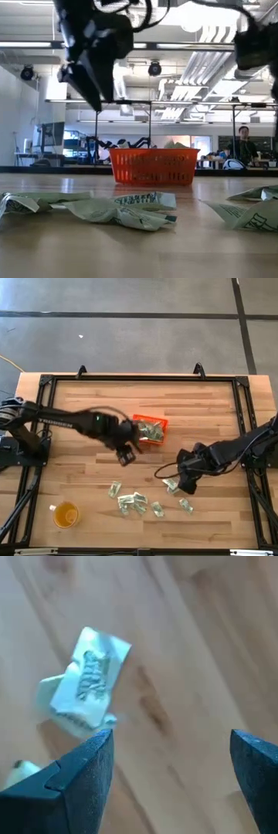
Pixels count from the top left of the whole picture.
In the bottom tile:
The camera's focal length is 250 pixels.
Give me the in-plane correction for aiming the gripper at the crumpled sachet located at [86, 683].
(1) 0.053 m right, 0.006 m up
(2) 0.053 m left, 0.006 m up
-> 2
From the tips of the fingers, how far forward along the approach axis is the crumpled sachet located at [86, 683]?
(1) 0.060 m
(2) 0.085 m
-> 1
